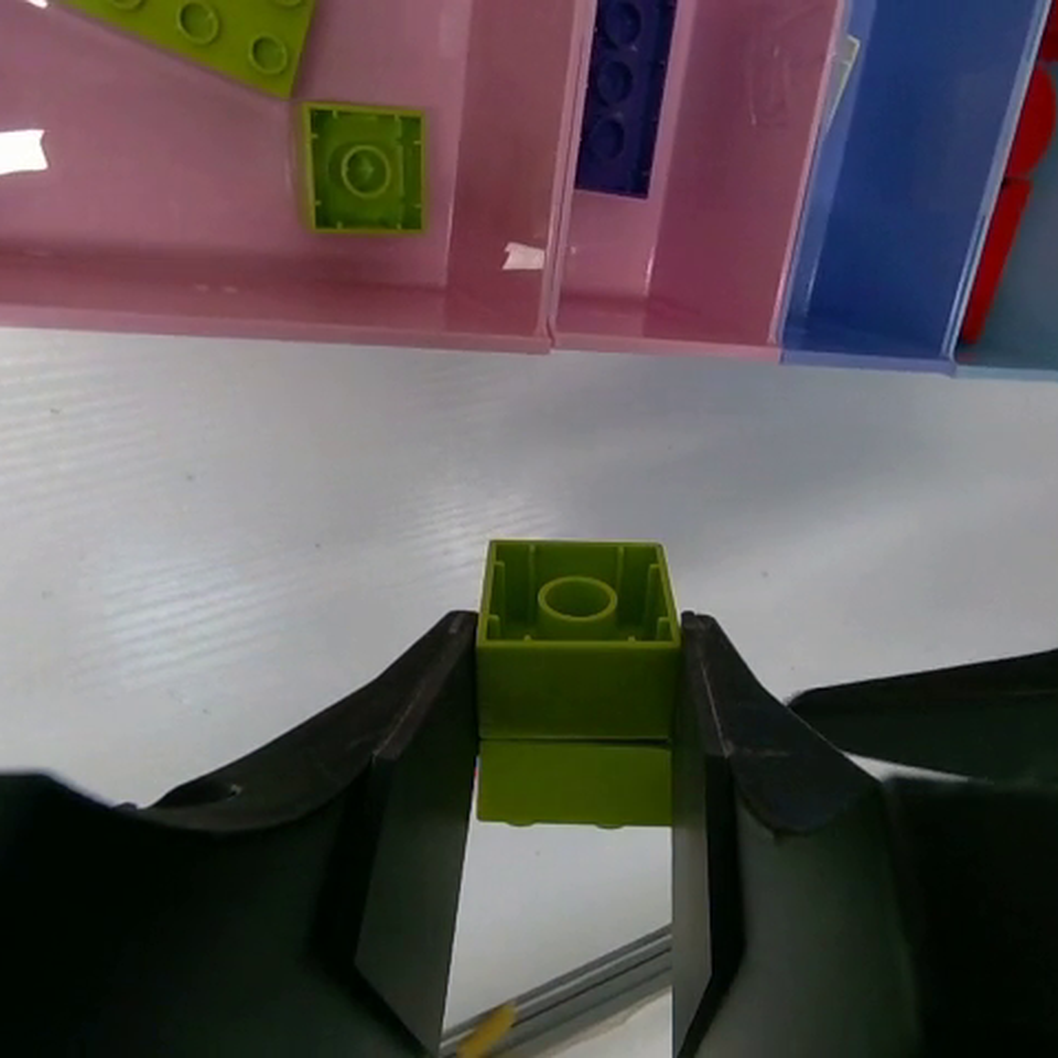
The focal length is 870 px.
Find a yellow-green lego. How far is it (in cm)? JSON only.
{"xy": [364, 153], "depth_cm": 23.0}
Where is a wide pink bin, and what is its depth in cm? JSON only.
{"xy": [153, 221], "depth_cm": 22.9}
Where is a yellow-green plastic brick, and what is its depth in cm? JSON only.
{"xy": [585, 783], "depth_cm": 14.4}
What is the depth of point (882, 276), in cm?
31.2
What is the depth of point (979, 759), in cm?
15.4
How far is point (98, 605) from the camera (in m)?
0.260
